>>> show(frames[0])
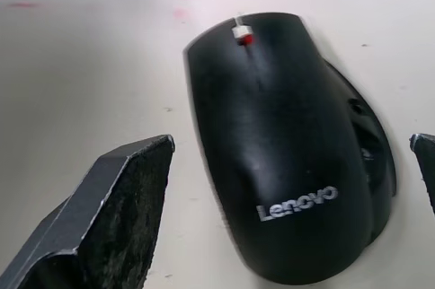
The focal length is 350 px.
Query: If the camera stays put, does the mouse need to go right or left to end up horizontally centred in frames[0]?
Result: Left
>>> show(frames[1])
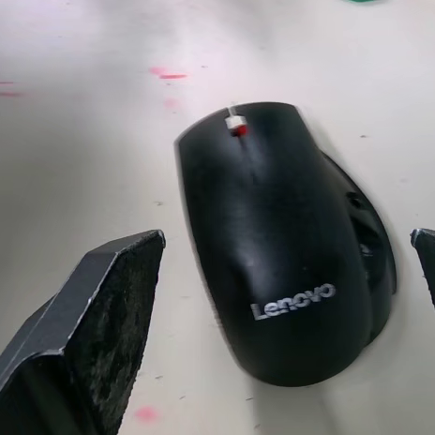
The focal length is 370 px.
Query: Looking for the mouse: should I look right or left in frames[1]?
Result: Right
